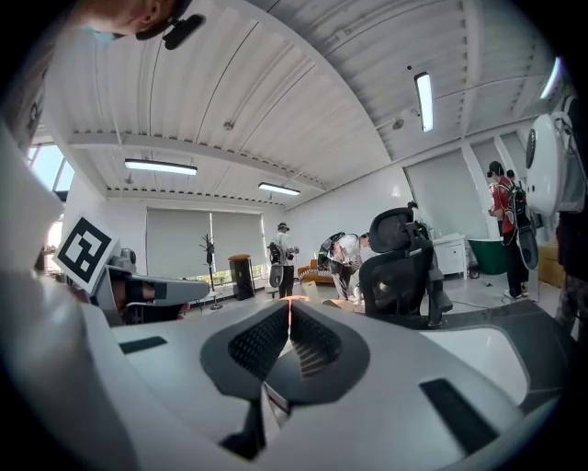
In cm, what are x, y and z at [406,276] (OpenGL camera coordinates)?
(55.0, -21.1, -54.6)

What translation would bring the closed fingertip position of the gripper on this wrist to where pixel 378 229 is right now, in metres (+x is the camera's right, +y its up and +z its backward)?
(0.393, 0.068, -0.459)

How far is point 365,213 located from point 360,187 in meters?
0.722

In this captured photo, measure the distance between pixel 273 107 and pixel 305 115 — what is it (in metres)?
0.470

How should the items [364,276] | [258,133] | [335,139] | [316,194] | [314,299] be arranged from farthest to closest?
[316,194] > [335,139] > [258,133] > [364,276] > [314,299]

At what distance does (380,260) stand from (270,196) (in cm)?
331.1

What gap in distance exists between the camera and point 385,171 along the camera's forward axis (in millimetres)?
2842

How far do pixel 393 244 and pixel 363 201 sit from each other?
10.429 feet

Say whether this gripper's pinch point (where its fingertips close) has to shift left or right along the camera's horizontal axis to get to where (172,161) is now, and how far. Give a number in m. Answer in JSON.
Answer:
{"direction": "left", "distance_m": 2.148}

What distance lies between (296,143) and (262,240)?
10.521 feet

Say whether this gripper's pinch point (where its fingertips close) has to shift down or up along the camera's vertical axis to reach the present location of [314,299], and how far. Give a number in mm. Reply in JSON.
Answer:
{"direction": "down", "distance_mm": 166}

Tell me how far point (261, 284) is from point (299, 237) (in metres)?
1.985

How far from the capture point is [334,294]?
9.003 ft

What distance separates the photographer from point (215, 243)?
362.2 cm

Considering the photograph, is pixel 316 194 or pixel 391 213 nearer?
pixel 391 213

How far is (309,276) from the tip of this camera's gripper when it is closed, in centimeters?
405.4

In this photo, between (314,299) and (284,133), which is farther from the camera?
(284,133)

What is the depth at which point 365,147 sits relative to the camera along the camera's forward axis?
234.0 cm

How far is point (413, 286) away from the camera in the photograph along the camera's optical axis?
0.567 m

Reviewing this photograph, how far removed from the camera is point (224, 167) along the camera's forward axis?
2461 mm

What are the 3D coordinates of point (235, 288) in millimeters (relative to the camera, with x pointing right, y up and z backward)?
(-1508, -1453, -3334)

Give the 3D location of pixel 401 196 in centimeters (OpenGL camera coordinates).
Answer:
(245.3, 83.2, -263.2)

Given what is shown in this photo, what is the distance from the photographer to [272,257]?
2.604 m

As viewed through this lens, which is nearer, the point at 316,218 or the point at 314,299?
the point at 314,299

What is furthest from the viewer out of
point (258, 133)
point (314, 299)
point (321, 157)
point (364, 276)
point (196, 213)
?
point (196, 213)

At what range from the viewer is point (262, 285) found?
395.1cm

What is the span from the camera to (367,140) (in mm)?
2126
